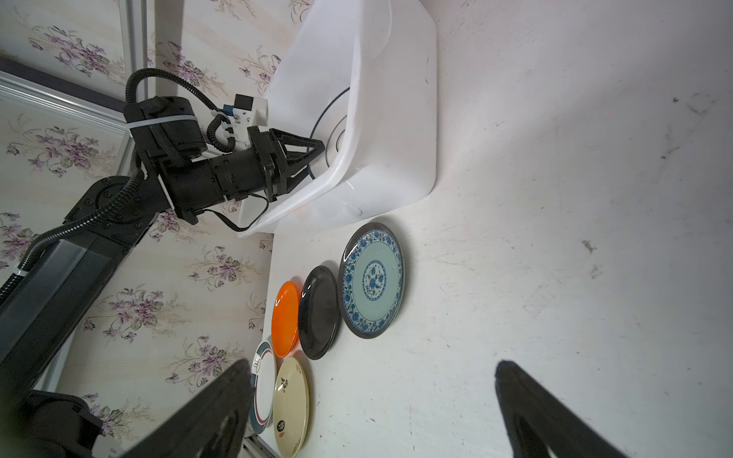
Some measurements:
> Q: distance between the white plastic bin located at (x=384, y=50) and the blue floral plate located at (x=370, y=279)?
26.9 cm
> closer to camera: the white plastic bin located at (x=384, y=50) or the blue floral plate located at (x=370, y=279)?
the white plastic bin
